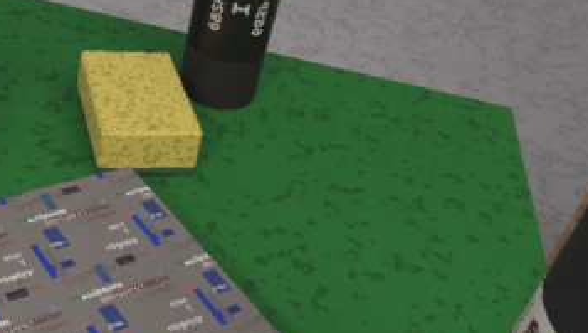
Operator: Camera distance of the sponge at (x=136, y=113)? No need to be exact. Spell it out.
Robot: Fifty-four centimetres.
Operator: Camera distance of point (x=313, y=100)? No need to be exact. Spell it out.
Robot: Sixty-eight centimetres.
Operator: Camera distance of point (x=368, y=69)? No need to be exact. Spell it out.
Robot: Two hundred fifty-one centimetres.
